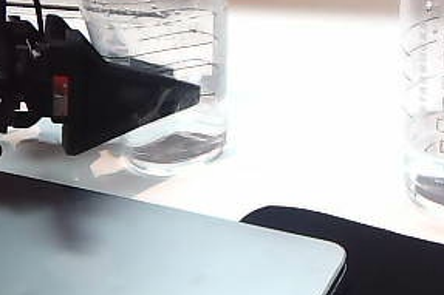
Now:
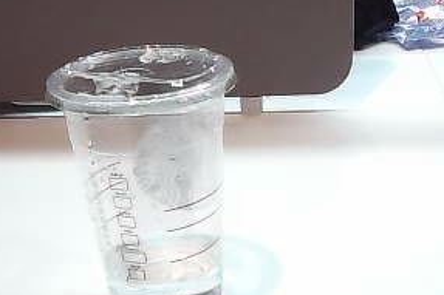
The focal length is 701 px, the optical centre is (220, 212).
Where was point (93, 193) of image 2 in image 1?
[414, 46]
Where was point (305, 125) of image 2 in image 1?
out of view
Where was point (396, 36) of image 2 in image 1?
out of view
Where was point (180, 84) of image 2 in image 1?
out of view
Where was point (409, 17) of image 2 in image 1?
out of view
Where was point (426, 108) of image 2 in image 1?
out of view
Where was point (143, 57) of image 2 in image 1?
out of view
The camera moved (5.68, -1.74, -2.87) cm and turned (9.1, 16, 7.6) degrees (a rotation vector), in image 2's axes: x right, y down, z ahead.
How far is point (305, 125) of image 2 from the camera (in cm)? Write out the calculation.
Match in image 1: out of view, so can't triangulate
Depth ~ 70.3 cm
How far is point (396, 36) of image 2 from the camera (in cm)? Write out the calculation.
Match in image 1: out of view, so can't triangulate
Depth ~ 96.8 cm
